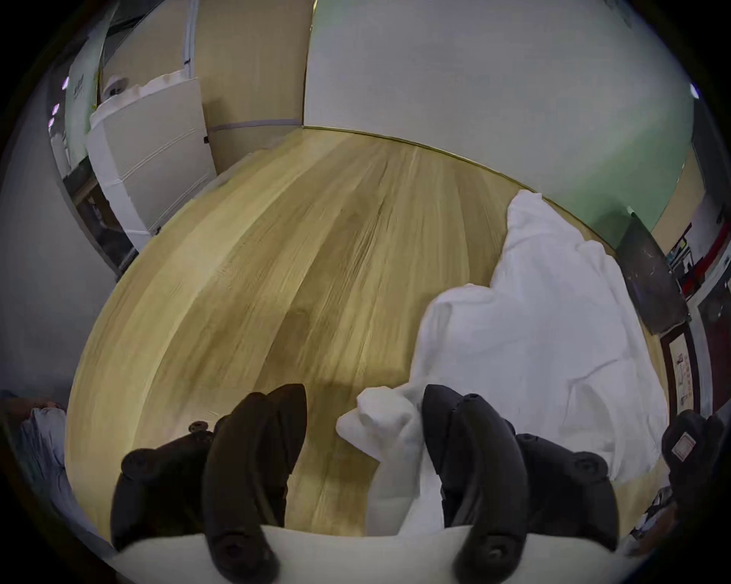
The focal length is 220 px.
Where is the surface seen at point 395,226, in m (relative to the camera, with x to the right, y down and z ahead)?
(0.030, -0.068, 0.213)

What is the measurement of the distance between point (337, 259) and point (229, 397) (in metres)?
0.132

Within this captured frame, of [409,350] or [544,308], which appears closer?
[409,350]

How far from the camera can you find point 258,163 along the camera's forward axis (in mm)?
270

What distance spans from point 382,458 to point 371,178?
0.991 feet

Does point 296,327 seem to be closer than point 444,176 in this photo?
Yes

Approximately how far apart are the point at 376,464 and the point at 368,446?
1.3cm

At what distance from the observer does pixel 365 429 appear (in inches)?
4.20

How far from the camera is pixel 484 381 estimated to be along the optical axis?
4.99 inches

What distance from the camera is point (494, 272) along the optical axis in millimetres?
192

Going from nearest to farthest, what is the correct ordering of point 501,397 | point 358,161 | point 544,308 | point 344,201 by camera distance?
point 501,397 → point 544,308 → point 344,201 → point 358,161

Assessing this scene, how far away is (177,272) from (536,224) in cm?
44.7

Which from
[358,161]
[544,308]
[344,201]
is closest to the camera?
[544,308]

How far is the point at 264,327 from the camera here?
0.446ft

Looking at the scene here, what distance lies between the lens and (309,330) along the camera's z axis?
14.0 centimetres

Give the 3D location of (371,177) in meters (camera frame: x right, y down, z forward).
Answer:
(0.008, -0.157, 0.269)

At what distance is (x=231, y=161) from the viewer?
49.4 cm

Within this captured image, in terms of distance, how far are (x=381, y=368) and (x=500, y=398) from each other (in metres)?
0.089

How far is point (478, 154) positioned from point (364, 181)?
0.314 meters

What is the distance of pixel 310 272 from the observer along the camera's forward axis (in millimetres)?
166

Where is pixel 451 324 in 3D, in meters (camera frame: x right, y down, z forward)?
(0.061, 0.023, 0.145)

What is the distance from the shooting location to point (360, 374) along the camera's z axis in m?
0.128
